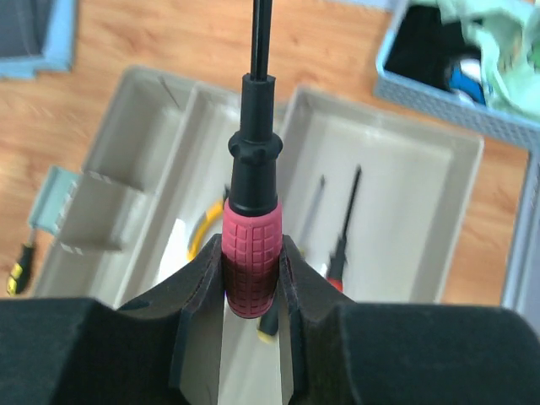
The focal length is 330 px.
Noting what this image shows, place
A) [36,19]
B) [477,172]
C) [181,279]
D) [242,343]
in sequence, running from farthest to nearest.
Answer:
1. [36,19]
2. [477,172]
3. [242,343]
4. [181,279]

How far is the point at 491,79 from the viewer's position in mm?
425

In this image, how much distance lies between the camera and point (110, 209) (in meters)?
0.507

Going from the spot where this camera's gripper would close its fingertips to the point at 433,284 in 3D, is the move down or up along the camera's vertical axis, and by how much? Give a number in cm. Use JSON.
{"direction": "down", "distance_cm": 5.1}

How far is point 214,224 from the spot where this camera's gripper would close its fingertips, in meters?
0.245

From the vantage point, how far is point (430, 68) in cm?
44.5

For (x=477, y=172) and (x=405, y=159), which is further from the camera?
(x=477, y=172)

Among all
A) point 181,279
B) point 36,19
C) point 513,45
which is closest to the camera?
point 181,279

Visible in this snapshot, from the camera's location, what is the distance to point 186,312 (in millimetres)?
66

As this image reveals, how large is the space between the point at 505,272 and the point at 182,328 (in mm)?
562

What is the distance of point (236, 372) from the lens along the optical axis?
0.304 m

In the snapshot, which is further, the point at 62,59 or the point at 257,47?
the point at 62,59

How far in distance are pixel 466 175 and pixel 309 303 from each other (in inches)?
10.58

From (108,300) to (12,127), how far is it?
35.6cm

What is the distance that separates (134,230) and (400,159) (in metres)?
0.411

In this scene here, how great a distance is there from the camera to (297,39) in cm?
55.3

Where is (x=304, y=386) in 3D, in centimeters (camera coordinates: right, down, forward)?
(0.7, 3.7, 6.5)

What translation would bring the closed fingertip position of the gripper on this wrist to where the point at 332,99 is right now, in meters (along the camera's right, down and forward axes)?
(0.065, -0.111, 0.146)

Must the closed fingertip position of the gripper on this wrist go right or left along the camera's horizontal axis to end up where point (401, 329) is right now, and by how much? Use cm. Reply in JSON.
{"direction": "right", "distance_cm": 2.0}

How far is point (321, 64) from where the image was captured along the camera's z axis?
1.782 feet

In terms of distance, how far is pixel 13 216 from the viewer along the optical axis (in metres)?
0.552

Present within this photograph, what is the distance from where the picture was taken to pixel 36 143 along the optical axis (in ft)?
1.860

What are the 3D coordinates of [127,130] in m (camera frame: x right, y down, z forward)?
(-0.210, -0.105, 0.492)

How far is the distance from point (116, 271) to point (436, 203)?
1.525 feet

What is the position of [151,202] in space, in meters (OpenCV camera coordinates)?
(-0.188, 0.003, 0.530)

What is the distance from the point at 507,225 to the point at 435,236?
0.910 feet

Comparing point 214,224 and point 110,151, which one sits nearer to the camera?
point 214,224
